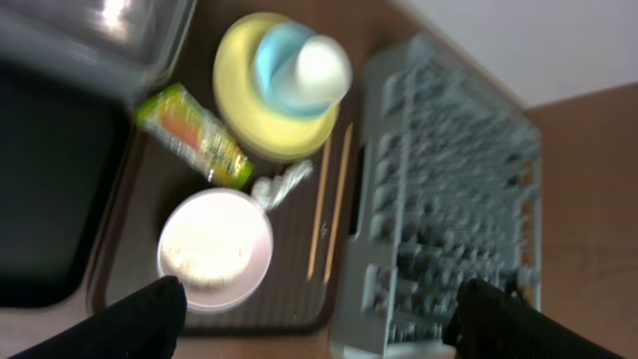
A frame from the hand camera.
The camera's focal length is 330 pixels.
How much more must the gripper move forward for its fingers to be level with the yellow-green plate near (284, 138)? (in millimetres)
About 348 millimetres.
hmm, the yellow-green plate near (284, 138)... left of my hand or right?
Left.
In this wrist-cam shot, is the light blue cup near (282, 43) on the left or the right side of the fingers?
Left.
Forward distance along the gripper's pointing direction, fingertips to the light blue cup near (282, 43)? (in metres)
About 0.380 metres.
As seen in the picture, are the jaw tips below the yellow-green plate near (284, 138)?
Yes.
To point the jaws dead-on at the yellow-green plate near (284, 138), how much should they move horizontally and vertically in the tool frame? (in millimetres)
50 millimetres left; 70 millimetres down.
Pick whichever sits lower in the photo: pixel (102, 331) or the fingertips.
Pixel (102, 331).
